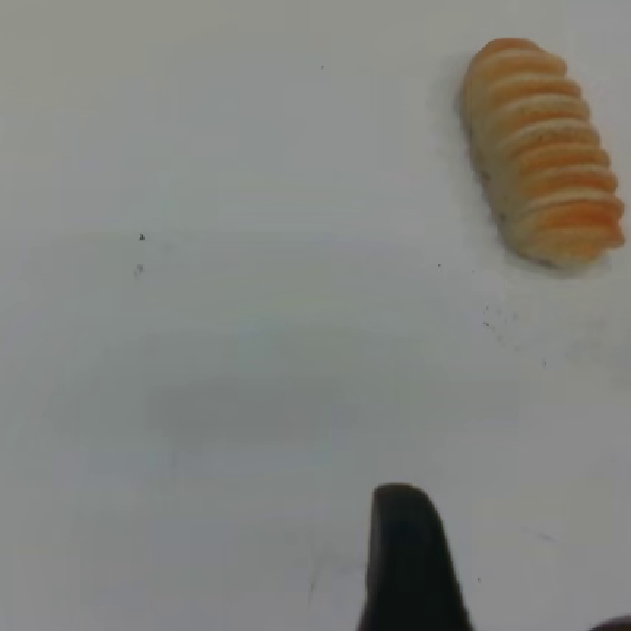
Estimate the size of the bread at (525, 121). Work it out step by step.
True size: about 13.2 cm
Opposite edges: (493, 41), (583, 264)
Apparent size = sqrt((583 - 493)^2 + (264 - 41)^2) = 240 px
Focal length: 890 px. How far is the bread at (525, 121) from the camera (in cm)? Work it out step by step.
Depth = focal length * true size / apparent size = 890 * 13.2 / 240 = 49.0 cm
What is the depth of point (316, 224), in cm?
47.8
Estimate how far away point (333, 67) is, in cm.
53.5
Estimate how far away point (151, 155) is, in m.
0.506
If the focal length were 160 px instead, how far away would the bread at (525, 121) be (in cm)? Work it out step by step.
Depth = focal length * true size / apparent size = 160 * 13.2 / 240 = 8.8 cm
